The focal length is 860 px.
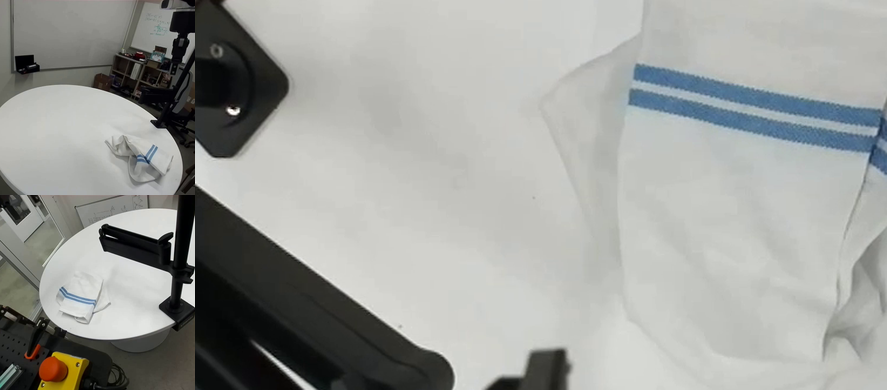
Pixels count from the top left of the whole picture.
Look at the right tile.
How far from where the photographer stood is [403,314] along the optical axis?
58.0cm

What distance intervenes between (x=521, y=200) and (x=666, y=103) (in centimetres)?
11.0

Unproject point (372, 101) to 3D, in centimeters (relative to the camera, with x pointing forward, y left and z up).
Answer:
(58.3, 10.7, 5.9)

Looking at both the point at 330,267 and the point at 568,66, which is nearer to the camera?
the point at 568,66

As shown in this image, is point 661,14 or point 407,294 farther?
point 407,294

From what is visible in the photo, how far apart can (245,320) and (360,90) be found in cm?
26.1

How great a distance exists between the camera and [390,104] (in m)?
0.579

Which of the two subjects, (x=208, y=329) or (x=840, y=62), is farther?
(x=840, y=62)

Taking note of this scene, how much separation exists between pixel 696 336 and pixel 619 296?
5.4 cm

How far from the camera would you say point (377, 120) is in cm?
58.2

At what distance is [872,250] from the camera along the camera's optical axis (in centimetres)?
48.3

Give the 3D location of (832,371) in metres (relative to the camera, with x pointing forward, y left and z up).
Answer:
(0.490, -0.173, -0.105)

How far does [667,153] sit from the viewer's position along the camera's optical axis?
0.519m

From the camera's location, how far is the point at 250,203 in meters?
0.611

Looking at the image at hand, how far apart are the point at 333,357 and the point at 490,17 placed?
0.913 feet

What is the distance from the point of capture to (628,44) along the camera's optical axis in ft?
1.727

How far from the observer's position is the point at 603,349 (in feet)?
1.761
